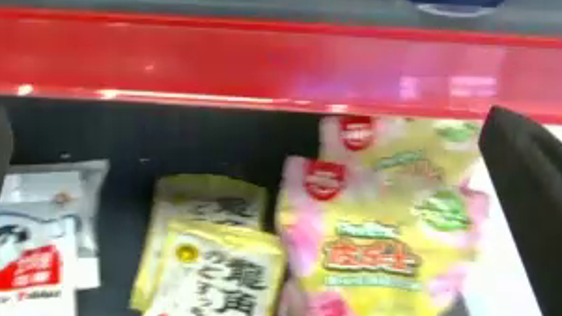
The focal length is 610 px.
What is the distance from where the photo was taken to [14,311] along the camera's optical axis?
0.586 m

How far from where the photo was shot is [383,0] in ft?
0.961

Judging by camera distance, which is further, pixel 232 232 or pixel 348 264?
pixel 232 232

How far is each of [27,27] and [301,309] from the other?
415 millimetres

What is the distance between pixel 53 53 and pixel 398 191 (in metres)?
0.349

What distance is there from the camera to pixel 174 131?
726mm

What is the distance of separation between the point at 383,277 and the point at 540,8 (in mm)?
323

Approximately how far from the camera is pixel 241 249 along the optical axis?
0.680 metres

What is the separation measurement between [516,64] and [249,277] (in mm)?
426

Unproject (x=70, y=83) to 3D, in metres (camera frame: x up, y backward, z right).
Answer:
(0.035, -0.276, -0.098)

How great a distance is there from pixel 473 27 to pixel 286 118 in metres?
0.438

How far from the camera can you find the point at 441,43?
0.286 m

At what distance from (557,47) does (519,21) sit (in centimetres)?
2.0

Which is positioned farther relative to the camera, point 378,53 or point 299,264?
point 299,264

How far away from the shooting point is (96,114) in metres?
0.705

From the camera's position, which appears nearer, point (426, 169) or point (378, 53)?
point (378, 53)

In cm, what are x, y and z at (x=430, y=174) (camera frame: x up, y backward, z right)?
(-1.5, -58.2, 13.3)

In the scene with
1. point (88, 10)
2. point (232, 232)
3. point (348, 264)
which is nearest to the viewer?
point (88, 10)

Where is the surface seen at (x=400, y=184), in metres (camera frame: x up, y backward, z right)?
(-0.022, -0.547, 0.100)

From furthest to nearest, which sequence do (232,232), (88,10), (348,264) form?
(232,232), (348,264), (88,10)

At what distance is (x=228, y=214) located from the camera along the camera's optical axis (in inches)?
28.27

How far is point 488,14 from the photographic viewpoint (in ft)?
0.955

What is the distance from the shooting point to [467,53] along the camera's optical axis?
0.948 feet
